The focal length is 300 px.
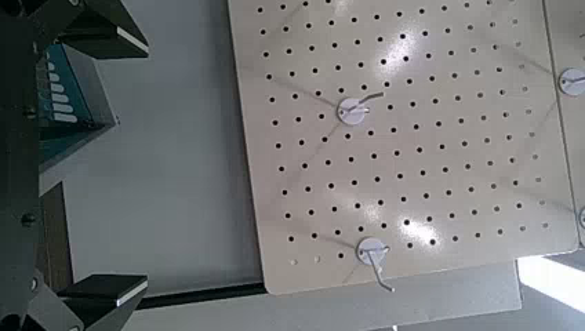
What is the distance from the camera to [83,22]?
3.99 inches

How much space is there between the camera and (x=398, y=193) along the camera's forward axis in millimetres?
371

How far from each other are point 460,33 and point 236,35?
282 millimetres

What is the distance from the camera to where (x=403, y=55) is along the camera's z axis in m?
0.374

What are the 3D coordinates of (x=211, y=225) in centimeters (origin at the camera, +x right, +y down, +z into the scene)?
(-10.9, 7.8, 39.7)

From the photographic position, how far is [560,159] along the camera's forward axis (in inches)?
14.72

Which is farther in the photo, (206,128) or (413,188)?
(206,128)

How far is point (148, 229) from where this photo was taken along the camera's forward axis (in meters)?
0.397

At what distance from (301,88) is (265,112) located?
0.053 m

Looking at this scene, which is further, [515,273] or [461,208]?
[515,273]

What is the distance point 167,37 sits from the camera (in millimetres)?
399

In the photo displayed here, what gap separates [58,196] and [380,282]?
41.9 cm

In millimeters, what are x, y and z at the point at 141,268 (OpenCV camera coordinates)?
(-203, 135, 395)

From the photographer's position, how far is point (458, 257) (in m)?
0.371

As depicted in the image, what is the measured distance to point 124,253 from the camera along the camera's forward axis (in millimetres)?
396

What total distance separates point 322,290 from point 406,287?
4.46 inches

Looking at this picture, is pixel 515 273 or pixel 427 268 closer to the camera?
pixel 427 268

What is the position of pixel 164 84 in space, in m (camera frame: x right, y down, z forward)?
(-0.173, -0.111, 0.399)

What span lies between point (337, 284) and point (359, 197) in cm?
11.1

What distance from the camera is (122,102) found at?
39.9cm

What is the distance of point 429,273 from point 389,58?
0.948 feet
